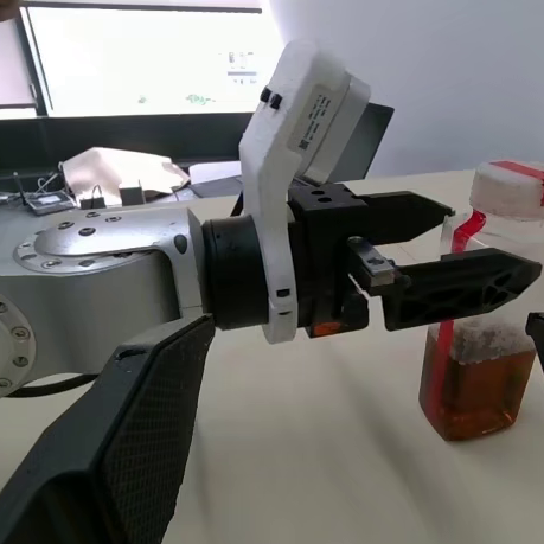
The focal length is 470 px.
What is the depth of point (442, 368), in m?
0.260
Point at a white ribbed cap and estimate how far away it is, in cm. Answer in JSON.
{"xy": [518, 190], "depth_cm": 21.6}
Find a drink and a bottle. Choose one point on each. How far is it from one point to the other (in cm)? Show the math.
Drink: at (471, 400), depth ≈ 26.4 cm
Bottle: at (479, 356), depth ≈ 24.6 cm
Gap in the image plane ≈ 2.8 cm
Depth gap = 26.4 - 24.6 = 1.8 cm
Total distance = sqrt(gap in the image plane^2 + depth gap^2) = sqrt(2.8^2 + 1.8^2) = 3.3 cm
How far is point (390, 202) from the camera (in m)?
0.204
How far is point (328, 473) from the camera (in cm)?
26.4
